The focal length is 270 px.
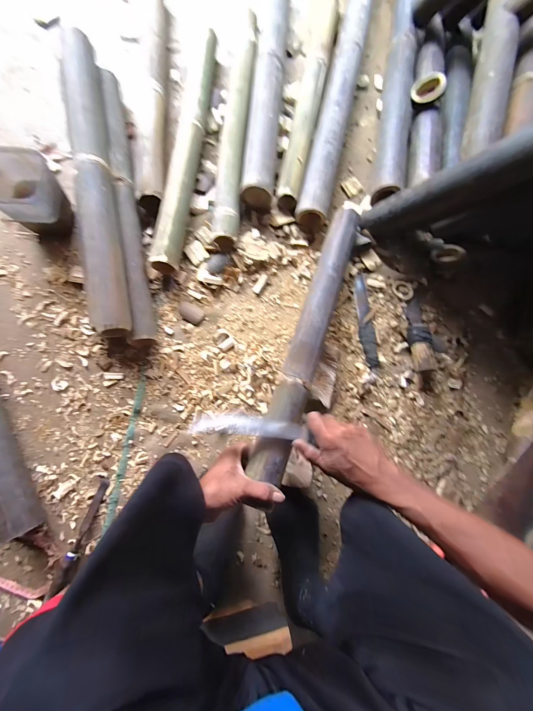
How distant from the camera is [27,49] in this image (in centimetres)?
66.6

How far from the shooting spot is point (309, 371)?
489 millimetres

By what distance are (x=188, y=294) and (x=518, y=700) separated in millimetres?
668

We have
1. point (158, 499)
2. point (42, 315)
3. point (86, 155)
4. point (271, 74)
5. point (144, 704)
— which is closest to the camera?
point (144, 704)

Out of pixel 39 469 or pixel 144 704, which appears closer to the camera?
pixel 144 704

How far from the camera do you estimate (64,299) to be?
23.14 inches

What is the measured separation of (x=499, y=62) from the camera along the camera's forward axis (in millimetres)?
498

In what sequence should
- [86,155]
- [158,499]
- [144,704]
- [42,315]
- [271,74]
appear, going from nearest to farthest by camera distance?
[144,704]
[158,499]
[86,155]
[42,315]
[271,74]

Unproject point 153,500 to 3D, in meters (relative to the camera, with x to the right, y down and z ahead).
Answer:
(-0.118, 0.152, 0.276)

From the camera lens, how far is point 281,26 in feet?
2.26

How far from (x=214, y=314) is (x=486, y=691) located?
2.003ft

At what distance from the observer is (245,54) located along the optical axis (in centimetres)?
66.6

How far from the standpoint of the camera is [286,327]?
63.2 centimetres

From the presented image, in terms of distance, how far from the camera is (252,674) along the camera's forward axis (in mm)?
328

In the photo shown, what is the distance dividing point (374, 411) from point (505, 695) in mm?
458

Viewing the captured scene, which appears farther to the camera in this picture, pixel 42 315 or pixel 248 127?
pixel 248 127

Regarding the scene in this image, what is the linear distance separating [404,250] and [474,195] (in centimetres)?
19.1

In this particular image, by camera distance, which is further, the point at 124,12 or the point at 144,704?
the point at 124,12

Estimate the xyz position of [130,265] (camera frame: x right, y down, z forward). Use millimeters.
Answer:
(-279, -183, 550)

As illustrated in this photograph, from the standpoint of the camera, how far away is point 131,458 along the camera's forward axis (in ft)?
1.81

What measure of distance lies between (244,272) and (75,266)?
37.6 centimetres

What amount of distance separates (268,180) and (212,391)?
1.609 feet

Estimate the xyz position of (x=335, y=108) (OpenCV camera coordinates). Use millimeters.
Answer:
(165, -593, 661)
